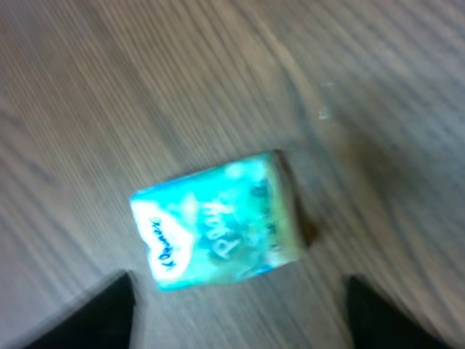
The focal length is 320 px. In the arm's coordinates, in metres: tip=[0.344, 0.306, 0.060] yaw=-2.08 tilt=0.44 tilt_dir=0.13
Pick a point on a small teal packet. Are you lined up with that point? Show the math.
Small teal packet: pixel (215, 218)
Going straight down, the gripper lands at: (274, 248)
Error right in the picture ≈ -0.026 m
Error up in the picture ≈ 0.012 m
Picture right, in the arm's axes = (cos(yaw), sin(yaw)) = (cos(-2.08), sin(-2.08)) = (-0.487, -0.873)
Picture up, in the arm's axes = (-sin(yaw), cos(yaw)) = (0.873, -0.487)
Move = error right · picture right + error up · picture up = -0.026 · (-0.487, -0.873) + 0.012 · (0.873, -0.487) = (0.023, 0.017) m
New position = tip + move = (0.344, 0.306) + (0.023, 0.017) = (0.367, 0.323) m
Distance to move = √(0.023² + 0.017²) = 0.029 m
Lined up (within 0.02 m)? 0.029 ≥ 0.02, so no
